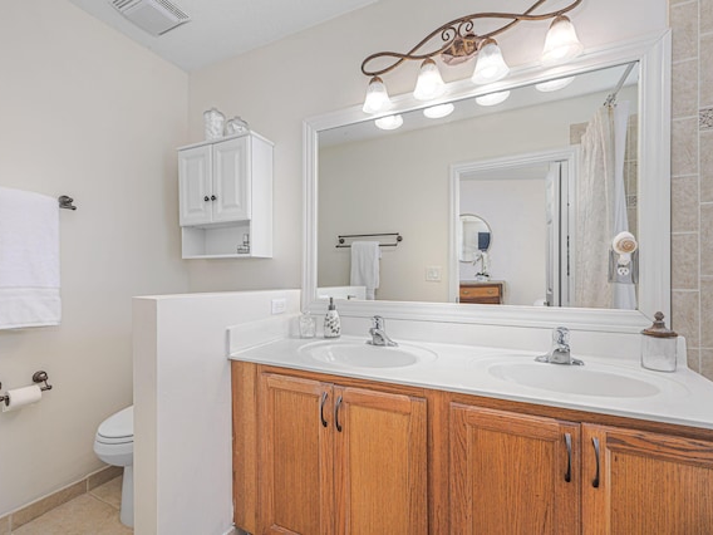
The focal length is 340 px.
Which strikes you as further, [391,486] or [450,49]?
[450,49]

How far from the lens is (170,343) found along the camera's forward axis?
4.05 ft

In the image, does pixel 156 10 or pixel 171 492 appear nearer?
pixel 171 492

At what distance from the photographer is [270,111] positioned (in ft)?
6.91

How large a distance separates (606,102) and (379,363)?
142 cm

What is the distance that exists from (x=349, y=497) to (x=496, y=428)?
593 mm

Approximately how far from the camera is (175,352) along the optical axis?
1.25 m

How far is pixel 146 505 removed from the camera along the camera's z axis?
1.20 meters

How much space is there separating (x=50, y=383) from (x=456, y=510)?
6.43 feet

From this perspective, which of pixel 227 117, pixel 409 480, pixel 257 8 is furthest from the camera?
pixel 227 117

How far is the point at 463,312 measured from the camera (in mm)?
1608

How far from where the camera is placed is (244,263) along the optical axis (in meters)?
2.20

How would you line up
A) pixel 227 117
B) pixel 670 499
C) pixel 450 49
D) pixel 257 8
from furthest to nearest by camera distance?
pixel 227 117, pixel 257 8, pixel 450 49, pixel 670 499

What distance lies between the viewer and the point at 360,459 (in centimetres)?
121

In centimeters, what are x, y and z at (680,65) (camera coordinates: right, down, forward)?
(115, -72, 128)

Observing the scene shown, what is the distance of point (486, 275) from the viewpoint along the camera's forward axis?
1618 mm

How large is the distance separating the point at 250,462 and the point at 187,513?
0.27 meters

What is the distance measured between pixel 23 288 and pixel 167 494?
1127 millimetres

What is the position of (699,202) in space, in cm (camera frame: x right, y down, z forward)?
(120, -23, 125)

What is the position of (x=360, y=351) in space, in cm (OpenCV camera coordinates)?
(2, 40, 164)

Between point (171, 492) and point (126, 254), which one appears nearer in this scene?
point (171, 492)

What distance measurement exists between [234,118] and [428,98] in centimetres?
115

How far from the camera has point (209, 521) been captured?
1.38 meters
